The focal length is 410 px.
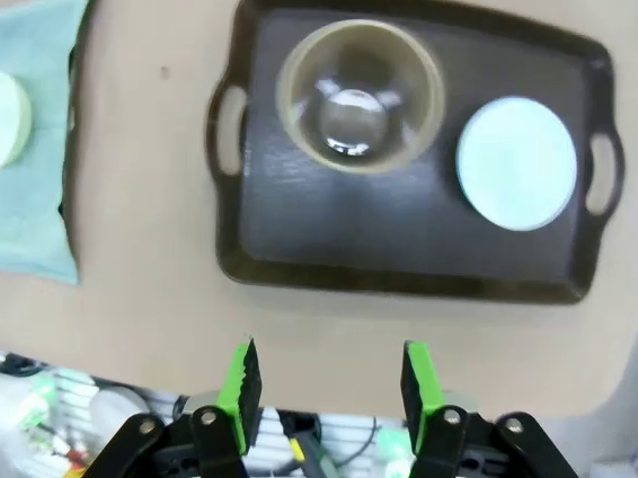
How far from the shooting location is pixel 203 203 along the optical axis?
0.397 meters

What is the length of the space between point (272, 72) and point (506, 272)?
12.09 inches

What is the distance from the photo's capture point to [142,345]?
432 millimetres

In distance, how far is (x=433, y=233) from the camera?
39.0 cm

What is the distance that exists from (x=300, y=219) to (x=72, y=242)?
0.871 ft

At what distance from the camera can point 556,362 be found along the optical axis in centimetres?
41.7

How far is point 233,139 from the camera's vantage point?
0.383 meters

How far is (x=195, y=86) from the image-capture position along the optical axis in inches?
14.75

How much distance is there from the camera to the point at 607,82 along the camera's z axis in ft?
1.100

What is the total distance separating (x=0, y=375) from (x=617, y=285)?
98.6cm

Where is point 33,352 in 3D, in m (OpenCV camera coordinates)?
(-0.387, 0.150, 0.446)

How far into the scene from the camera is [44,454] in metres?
0.592

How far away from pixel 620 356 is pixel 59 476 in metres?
1.057

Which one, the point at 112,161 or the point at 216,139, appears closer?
the point at 216,139

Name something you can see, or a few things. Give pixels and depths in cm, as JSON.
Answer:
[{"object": "tray", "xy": [409, 231], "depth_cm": 39.1}]

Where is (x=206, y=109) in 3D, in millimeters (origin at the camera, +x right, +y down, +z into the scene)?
(-99, -115, 344)

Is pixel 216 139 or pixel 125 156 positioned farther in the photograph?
pixel 125 156
